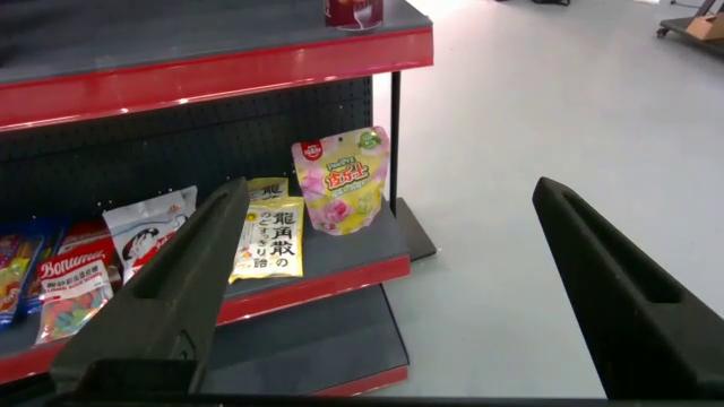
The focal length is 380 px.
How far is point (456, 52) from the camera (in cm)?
259.2
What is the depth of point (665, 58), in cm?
258.3
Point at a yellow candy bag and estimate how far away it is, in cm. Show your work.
Pixel: (343, 162)
Opposite edges: (302, 193), (386, 174)
Size in the image = √((386 - 302)² + (193 - 174)²) = 86 px
True size ≈ 16.0 cm
Depth = focal length × true size / size in the image = 380 × 16.0 / 86 = 70.7 cm
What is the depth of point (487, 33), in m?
2.806
